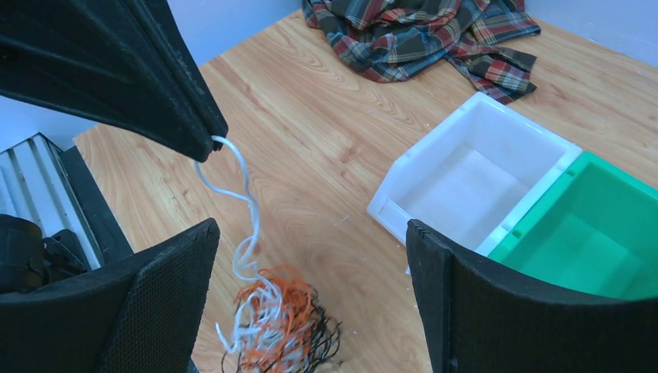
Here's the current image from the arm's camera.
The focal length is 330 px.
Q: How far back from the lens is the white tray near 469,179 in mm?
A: Roughly 405 millimeters.
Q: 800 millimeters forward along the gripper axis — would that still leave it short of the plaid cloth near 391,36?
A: No.
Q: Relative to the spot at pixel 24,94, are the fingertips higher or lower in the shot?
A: Lower.
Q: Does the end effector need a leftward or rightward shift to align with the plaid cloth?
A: Right.
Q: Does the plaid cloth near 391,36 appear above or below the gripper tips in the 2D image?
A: Above.
